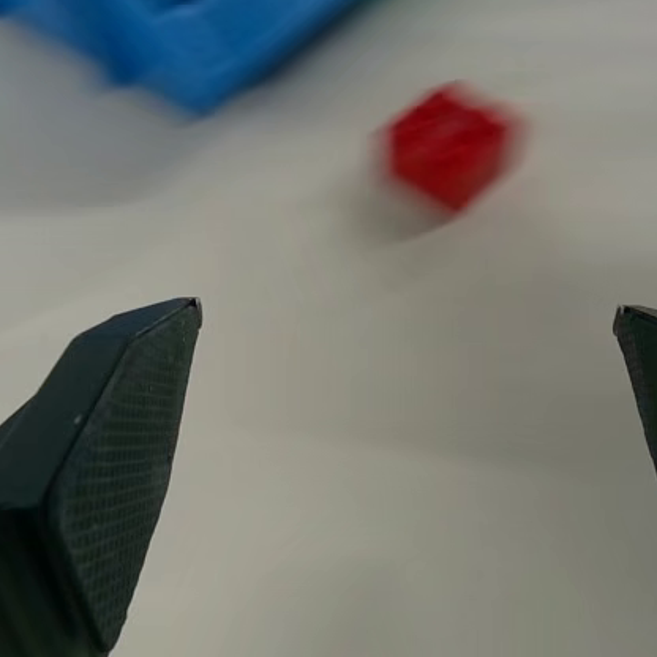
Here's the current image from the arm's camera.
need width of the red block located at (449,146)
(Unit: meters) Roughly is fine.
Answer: 0.04
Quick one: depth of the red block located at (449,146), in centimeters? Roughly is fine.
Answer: 19
